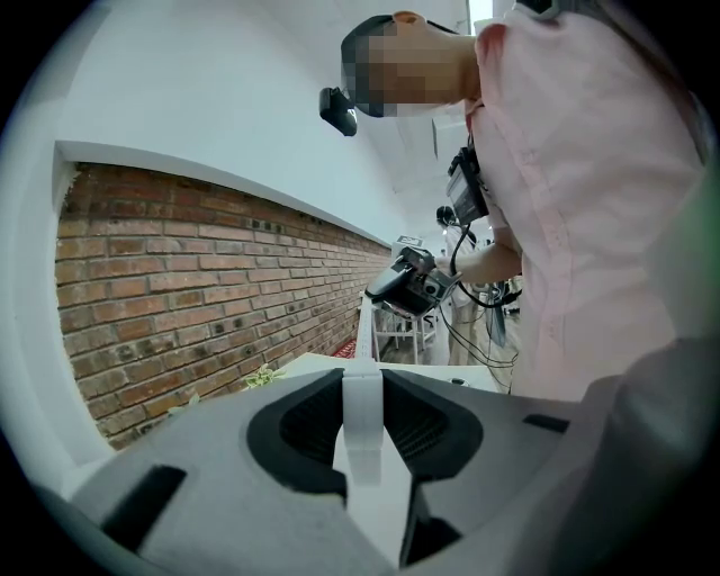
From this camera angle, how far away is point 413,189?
3.366m

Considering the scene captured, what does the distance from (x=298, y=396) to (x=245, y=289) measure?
694 millimetres

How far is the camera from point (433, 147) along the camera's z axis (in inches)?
90.08

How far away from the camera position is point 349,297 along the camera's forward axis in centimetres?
139.3

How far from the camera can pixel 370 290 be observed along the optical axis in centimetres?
27.3

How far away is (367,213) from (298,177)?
0.934m

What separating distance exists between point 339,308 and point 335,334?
19.1 centimetres

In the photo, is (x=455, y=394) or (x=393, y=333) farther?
(x=393, y=333)

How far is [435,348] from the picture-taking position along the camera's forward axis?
2149 millimetres

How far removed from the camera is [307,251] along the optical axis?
3.200 ft

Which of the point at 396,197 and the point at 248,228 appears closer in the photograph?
the point at 248,228

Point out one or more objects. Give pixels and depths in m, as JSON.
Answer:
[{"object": "small white tape measure case", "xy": [362, 440], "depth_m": 0.082}]

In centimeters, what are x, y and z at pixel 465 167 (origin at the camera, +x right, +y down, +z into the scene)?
(20.5, -23.6, 25.7)

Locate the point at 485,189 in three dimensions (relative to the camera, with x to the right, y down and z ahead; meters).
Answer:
(0.257, -0.202, 0.271)

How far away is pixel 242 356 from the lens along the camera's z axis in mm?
551

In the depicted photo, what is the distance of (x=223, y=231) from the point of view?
52.3 centimetres

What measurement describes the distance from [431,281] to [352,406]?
0.255 m

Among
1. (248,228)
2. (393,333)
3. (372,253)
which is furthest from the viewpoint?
(372,253)
